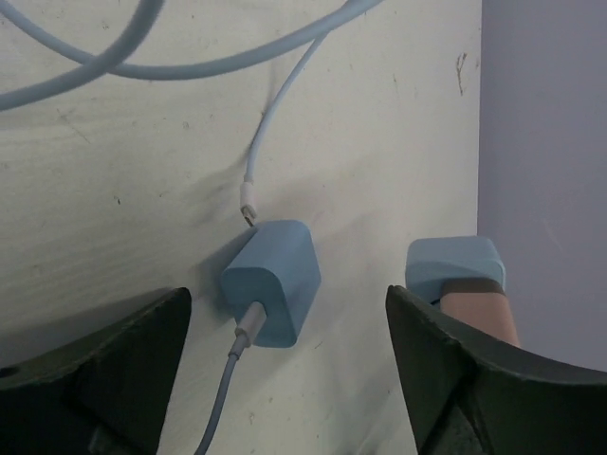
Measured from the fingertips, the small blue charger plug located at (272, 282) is 7 mm away.
